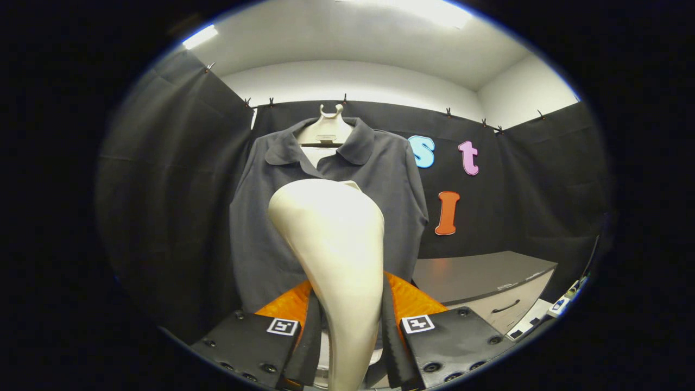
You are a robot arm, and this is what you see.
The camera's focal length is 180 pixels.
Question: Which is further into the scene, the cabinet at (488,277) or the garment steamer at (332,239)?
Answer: The cabinet

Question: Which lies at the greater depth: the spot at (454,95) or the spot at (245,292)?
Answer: The spot at (454,95)

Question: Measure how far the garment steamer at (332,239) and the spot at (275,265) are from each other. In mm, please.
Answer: 299 mm

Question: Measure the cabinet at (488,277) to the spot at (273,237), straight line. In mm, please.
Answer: 597 mm

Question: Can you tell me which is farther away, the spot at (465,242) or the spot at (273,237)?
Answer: The spot at (465,242)

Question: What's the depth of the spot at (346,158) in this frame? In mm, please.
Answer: 363 mm

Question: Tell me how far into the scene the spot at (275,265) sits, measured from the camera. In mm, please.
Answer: 332 mm

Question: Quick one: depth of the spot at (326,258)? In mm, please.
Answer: 104 mm

